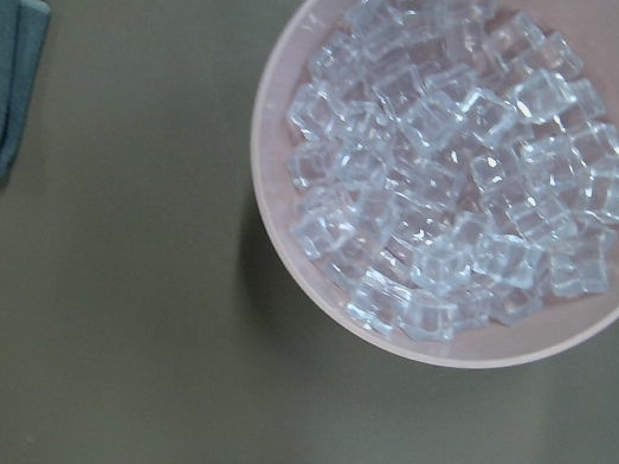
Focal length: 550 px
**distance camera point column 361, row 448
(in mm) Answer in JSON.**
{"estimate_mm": 338}

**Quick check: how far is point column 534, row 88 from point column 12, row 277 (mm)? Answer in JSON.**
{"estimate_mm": 324}

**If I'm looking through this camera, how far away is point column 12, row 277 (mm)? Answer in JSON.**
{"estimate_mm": 338}

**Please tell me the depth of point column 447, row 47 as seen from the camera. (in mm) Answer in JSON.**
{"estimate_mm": 294}

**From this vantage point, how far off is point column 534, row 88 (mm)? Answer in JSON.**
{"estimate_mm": 289}

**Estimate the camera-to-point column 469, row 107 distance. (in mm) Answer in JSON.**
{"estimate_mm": 294}

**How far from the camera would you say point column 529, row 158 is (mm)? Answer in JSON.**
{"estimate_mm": 292}

